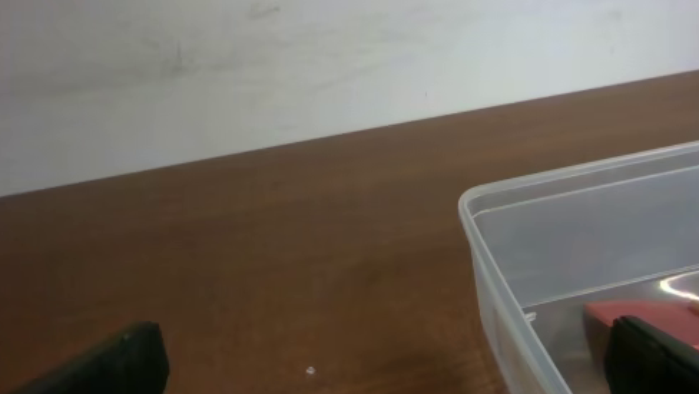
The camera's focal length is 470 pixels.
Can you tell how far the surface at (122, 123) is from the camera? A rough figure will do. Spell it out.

six hundred two millimetres

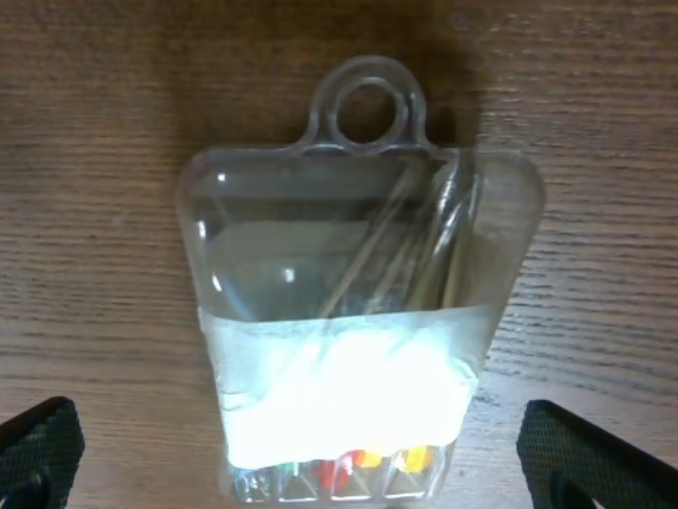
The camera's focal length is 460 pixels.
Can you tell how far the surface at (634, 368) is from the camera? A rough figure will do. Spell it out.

one hundred fifty millimetres

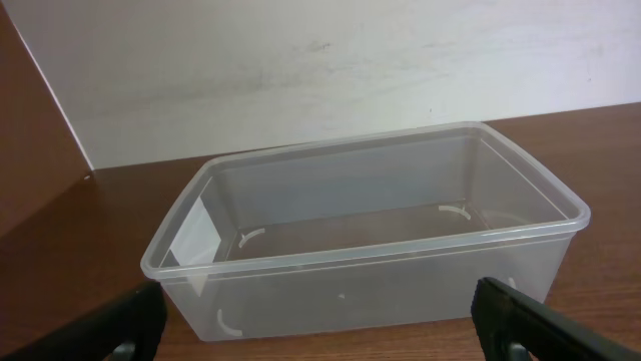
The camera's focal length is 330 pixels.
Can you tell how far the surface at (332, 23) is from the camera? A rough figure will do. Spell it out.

five hundred thirty-five millimetres

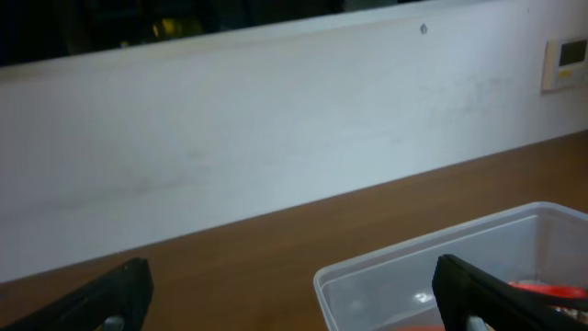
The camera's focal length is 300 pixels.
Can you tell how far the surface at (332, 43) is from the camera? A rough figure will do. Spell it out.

six hundred six millimetres

